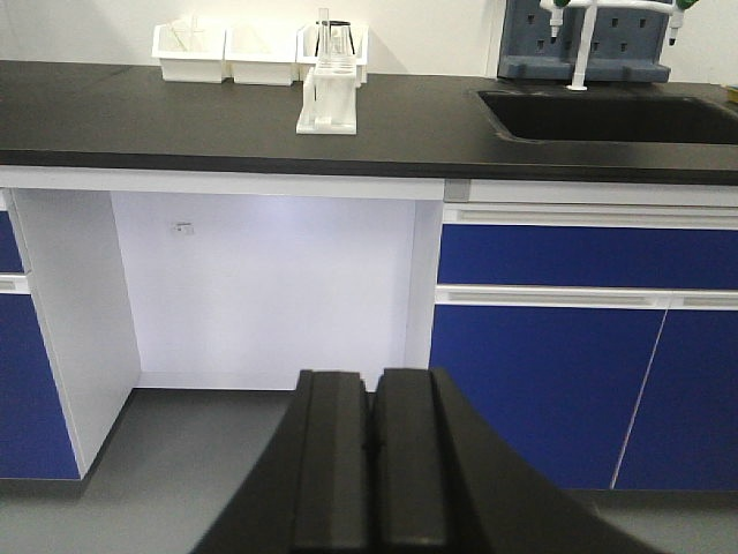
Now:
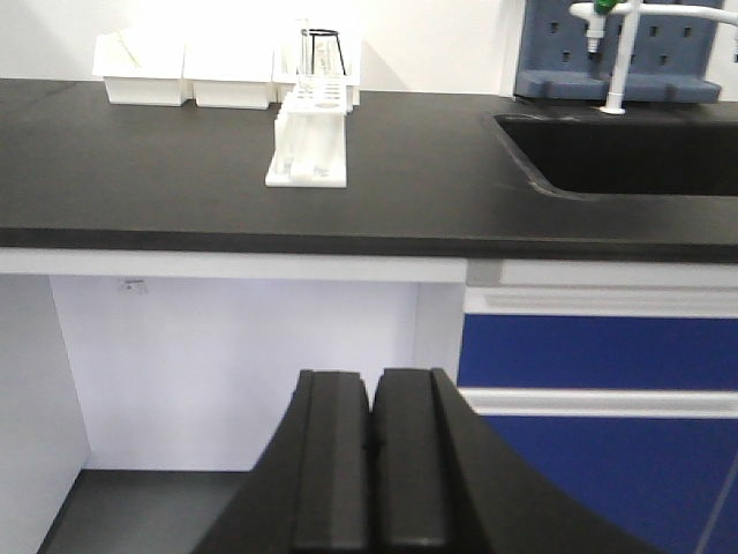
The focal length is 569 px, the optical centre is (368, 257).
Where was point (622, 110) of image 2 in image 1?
[584, 87]
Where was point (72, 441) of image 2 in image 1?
[128, 360]
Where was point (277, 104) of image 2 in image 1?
[299, 82]
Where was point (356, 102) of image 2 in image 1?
[365, 80]
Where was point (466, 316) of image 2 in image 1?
[443, 226]
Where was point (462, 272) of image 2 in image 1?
[441, 192]
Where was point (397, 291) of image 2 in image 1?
[397, 234]
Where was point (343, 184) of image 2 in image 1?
[353, 132]
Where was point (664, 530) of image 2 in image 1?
[604, 408]
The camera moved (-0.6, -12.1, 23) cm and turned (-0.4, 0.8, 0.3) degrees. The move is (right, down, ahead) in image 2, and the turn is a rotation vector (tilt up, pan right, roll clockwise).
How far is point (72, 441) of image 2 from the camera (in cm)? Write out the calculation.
In image 1: (128, 360)
Lens distortion: small
Corrected for the turn = (128, 360) rotated by (0.4, -0.8, -0.3) degrees = (119, 358)
Shift in y = 358 - 441 = -83 px
Pixels from centre = 358 - 257 = 101 px
Depth = (focal length * move down - pixels from centre * move ahead) / shift = (569 * (-12.1) - 101 * 23) / (-83) = (-6884.9 - 2323) / (-83) = -9207.9 / (-83) = 110.9 cm
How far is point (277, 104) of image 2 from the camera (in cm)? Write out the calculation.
In image 1: (299, 82)
Lens distortion: small
Corrected for the turn = (299, 82) rotated by (0.4, -0.8, -0.3) degrees = (290, 78)
Shift in y = 78 - 104 = -26 px
Pixels from centre = 78 - 257 = -179 px
Depth = (focal length * move down - pixels from centre * move ahead) / shift = (569 * (-12.1) - (-179) * 23) / (-26) = (-6884.9 - (-4117)) / (-26) = -2767.9 / (-26) = 106.5 cm
